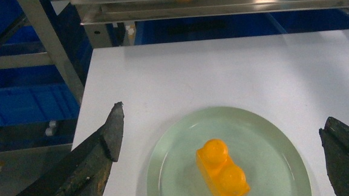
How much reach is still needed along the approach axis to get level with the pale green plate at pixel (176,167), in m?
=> 0.117 metres.
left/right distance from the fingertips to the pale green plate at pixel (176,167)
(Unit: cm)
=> 3.5 centimetres left, more or less.
